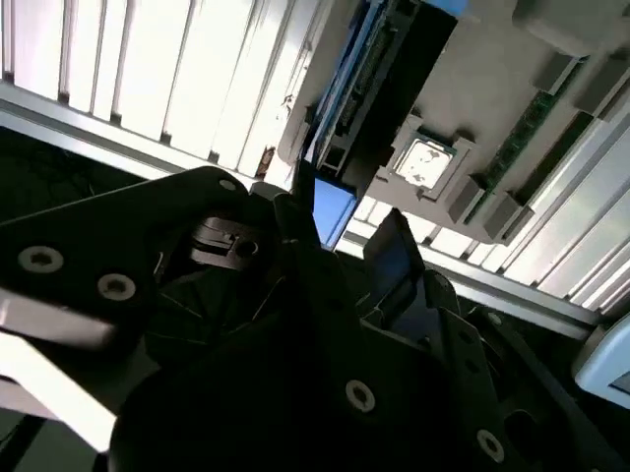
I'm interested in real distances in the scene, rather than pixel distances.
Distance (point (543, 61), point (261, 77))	21 cm
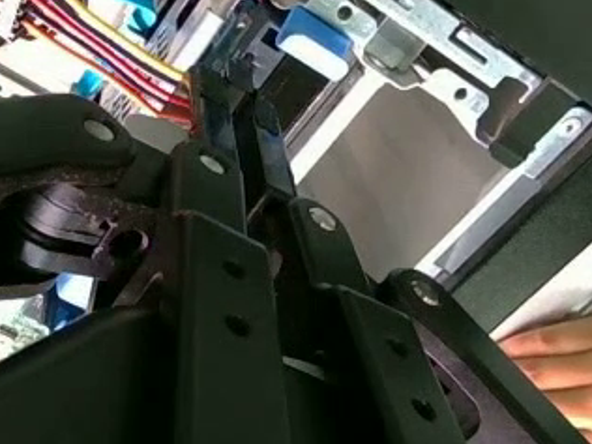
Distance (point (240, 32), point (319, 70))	2 cm
